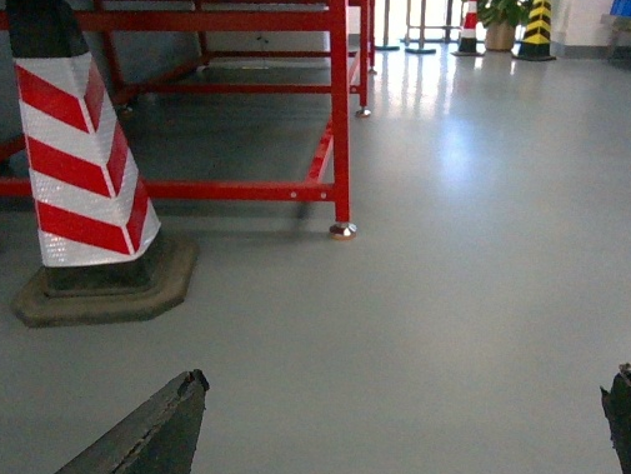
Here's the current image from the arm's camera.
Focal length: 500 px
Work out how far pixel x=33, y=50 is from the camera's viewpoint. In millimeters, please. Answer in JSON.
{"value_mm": 983}
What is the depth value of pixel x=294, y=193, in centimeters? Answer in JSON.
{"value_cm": 136.8}
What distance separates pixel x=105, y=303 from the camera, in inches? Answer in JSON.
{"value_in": 43.9}
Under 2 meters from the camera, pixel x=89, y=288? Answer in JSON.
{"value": true}
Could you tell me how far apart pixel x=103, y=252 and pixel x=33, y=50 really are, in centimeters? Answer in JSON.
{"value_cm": 40.1}
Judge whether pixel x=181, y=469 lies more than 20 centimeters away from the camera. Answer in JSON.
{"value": false}
